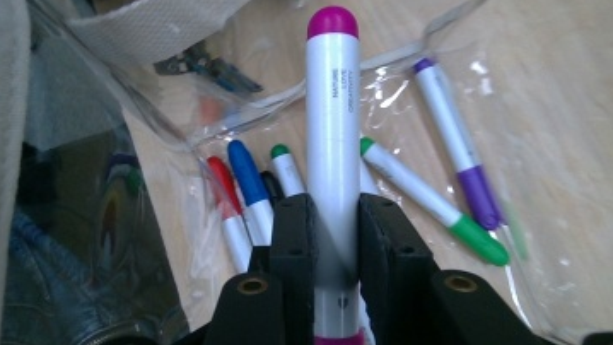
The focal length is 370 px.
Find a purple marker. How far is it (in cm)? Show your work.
Location: (431, 81)
Endpoints: (423, 60), (493, 228)
Size in pixels = √((493 - 423)² + (228 - 60)²) = 182 px
Actual size ≈ 13.1 cm
Depth = focal length · actual size / size in pixels = 370 · 13.1 / 182 = 26.6 cm
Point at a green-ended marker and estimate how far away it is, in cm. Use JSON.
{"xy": [461, 226], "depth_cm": 26.0}
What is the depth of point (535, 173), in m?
0.278
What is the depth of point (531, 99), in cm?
28.4
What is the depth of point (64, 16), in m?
0.102
